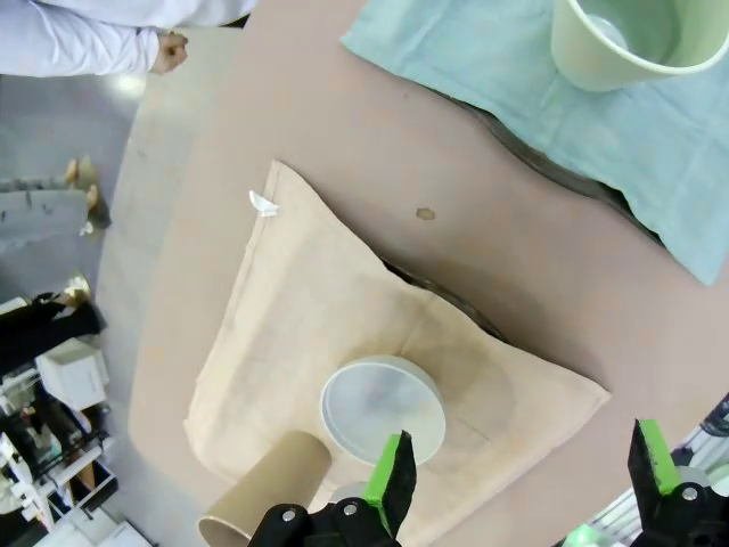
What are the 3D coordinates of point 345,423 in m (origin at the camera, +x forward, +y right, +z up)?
(0.361, -0.017, -0.131)

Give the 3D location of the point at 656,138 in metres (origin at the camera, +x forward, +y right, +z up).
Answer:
(0.253, 0.230, 0.111)

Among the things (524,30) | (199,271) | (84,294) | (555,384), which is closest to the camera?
(524,30)

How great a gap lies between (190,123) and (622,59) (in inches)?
58.63

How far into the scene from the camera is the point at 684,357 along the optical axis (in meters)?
0.296

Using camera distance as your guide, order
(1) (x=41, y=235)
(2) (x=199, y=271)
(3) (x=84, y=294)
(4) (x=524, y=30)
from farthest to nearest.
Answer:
(3) (x=84, y=294)
(1) (x=41, y=235)
(2) (x=199, y=271)
(4) (x=524, y=30)

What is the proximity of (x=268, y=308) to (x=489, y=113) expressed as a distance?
0.873ft

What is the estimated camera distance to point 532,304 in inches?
12.90

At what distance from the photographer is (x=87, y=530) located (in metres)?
2.316

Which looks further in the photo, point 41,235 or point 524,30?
point 41,235

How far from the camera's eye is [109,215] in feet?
5.214

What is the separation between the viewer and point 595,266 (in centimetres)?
30.2

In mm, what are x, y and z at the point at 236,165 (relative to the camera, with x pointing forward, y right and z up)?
(367, -121, 108)

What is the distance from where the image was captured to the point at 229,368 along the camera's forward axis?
0.432 meters

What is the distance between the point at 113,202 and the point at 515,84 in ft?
5.846

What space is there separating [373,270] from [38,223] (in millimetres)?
1661

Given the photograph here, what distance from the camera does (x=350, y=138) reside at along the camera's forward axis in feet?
1.085

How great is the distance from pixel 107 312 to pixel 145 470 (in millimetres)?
984

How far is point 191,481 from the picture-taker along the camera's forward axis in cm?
54.3

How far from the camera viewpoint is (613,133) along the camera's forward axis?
263 mm

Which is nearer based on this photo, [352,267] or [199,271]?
[352,267]

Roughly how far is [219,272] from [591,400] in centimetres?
38.7
